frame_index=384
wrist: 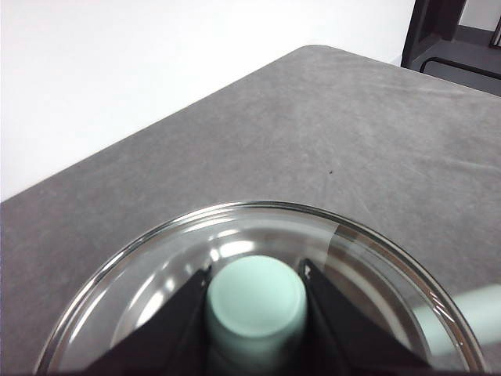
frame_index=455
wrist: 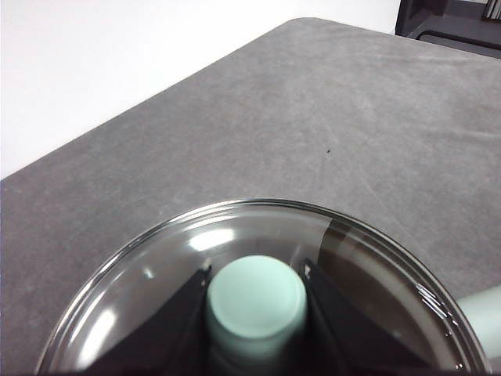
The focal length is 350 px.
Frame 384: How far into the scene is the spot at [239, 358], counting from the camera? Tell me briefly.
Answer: Approximately 96 mm.
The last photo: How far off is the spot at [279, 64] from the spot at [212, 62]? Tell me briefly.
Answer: ~117 mm
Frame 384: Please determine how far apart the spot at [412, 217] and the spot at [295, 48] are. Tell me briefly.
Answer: Best guess: 509 mm.
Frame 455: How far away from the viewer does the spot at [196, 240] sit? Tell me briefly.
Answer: The depth is 183 mm.
